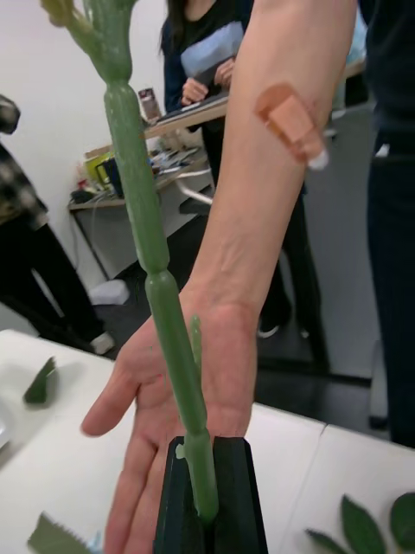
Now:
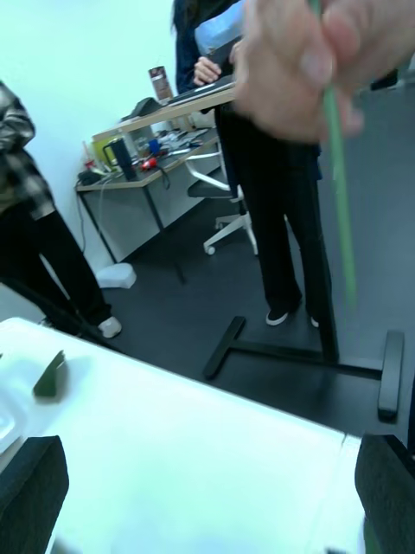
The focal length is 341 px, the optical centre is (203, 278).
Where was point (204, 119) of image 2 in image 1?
[194, 139]
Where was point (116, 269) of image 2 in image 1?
[109, 286]
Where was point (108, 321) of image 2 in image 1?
[101, 337]
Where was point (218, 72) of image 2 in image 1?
[205, 92]
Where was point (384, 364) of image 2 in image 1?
[374, 373]
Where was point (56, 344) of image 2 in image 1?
[47, 352]
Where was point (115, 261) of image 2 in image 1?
[108, 279]
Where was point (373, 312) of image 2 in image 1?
[363, 322]
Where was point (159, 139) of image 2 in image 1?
[151, 158]
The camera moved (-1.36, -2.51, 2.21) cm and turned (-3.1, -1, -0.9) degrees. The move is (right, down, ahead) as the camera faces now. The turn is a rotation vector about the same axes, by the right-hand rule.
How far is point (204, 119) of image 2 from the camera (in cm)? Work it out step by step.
Match in image 1: (194, 139)
Lens distortion: small
Without the rotation = (194, 139) rotated by (3.1, 1, 0.9) degrees = (202, 117)
Disparity in x = 202 - 204 = -2 px, too small to triangulate
Depth ≈ 275.1 cm
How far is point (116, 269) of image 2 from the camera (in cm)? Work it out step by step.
Match in image 1: (109, 286)
Lens distortion: small
Without the rotation = (109, 286) rotated by (3.1, 1, 0.9) degrees = (115, 266)
Disparity in y = 266 - 269 = -3 px, too small to triangulate
Depth ≈ 254.0 cm
